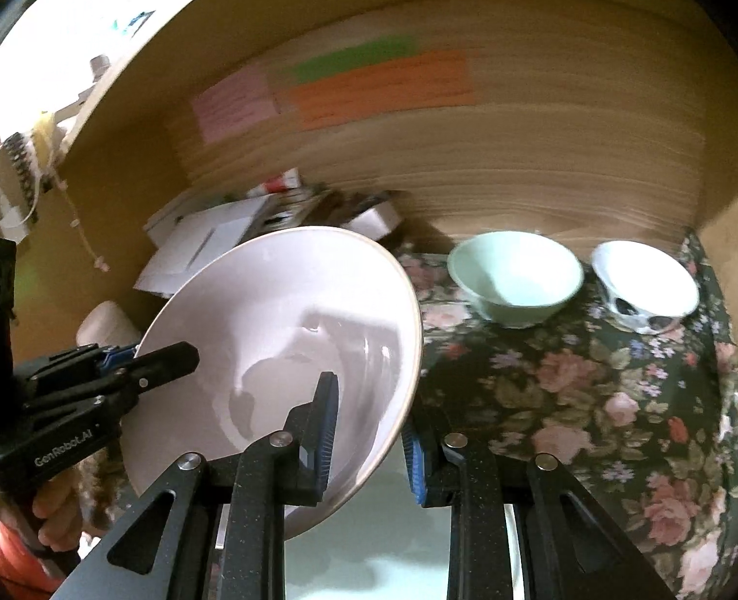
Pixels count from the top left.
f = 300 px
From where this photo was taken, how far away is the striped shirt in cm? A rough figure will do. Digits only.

Striped shirt not visible

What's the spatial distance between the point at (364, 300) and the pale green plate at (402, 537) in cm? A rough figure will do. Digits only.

17

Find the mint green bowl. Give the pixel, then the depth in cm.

(516, 277), 33 centimeters

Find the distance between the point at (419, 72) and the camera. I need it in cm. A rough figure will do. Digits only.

25

